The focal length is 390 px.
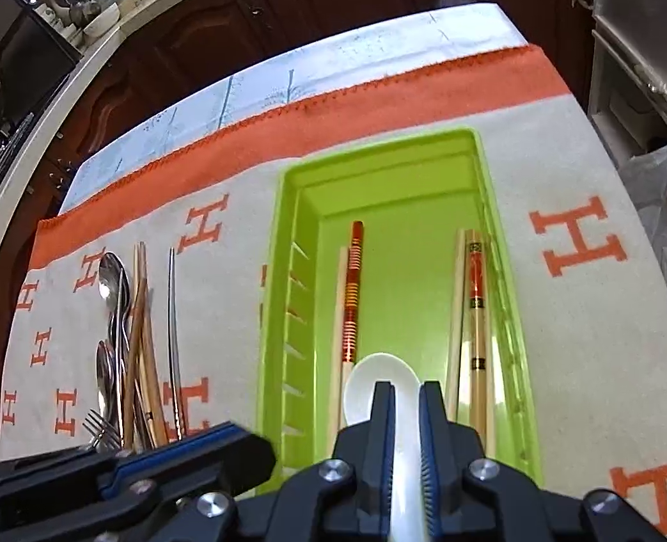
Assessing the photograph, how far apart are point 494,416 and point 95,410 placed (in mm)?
303

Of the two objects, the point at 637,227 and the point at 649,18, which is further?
the point at 649,18

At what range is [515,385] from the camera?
14.4 centimetres

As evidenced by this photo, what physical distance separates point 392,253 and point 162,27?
882 millimetres

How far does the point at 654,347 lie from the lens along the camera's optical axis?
0.456 feet

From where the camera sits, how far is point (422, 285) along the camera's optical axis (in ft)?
0.686

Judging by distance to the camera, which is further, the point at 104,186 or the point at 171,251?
the point at 104,186

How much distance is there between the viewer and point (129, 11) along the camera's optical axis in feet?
2.578

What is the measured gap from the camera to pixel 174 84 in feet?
2.874

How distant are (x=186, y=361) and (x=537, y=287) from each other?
224mm

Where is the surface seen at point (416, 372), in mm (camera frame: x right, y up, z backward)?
(41, -51, -188)

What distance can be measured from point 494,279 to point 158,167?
0.364 m

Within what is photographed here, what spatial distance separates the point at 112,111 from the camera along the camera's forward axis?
72.1cm

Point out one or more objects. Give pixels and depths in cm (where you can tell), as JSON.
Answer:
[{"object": "white ceramic spoon", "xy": [368, 381]}, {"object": "lime green tray", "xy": [289, 208], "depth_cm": 22.4}]

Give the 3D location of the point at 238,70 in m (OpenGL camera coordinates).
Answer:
(-0.250, 0.486, -0.852)

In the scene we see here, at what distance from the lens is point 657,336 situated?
14.0cm

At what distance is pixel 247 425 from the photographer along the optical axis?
212mm

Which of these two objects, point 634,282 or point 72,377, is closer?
point 634,282
